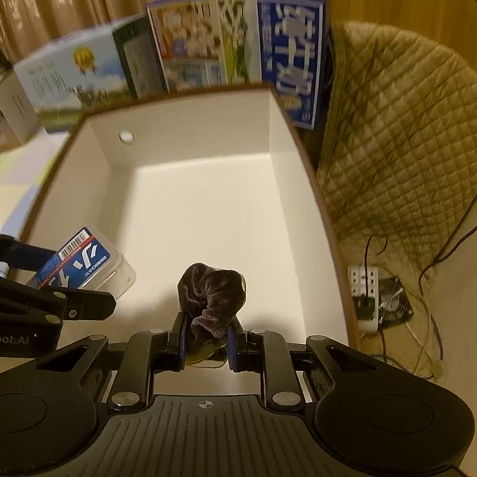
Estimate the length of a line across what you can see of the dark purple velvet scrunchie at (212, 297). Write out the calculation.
True size: about 4.1 cm
Opposite edges: (208, 266), (219, 348)
Apparent size = sqrt((219 - 208)^2 + (348 - 266)^2) = 83 px
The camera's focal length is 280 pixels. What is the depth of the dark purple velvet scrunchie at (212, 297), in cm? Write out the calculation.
Distance from the camera = focal length * true size / apparent size = 280 * 4.1 / 83 = 13.8 cm
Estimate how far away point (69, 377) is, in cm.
6.1
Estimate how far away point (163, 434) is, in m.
0.046
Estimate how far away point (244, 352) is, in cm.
9.3
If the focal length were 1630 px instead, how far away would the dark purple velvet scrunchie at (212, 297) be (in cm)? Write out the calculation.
Distance from the camera = focal length * true size / apparent size = 1630 * 4.1 / 83 = 80.5 cm
